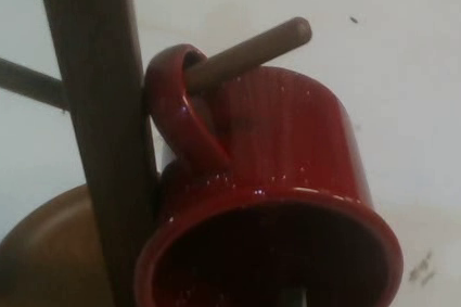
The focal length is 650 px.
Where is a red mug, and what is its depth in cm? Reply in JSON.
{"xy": [267, 213], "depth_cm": 31.9}
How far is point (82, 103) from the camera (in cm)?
21.7
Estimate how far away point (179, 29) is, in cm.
49.5
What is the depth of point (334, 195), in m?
0.225
